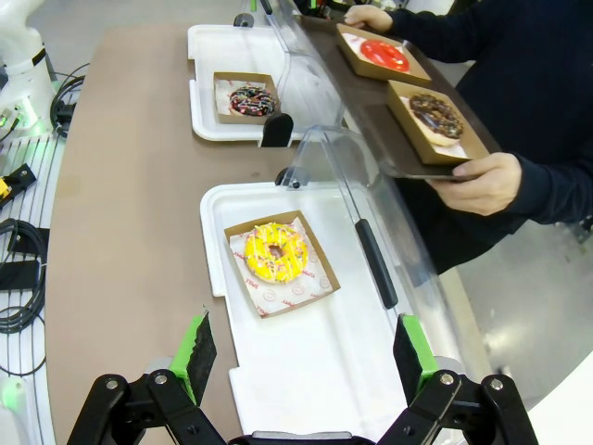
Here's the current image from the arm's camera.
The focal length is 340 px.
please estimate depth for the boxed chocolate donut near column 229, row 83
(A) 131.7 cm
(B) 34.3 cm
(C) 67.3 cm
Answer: (C)
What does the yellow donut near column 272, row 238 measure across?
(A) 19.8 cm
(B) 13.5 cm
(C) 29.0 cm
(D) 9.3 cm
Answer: (D)
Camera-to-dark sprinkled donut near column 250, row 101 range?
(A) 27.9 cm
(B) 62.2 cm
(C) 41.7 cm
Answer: (B)
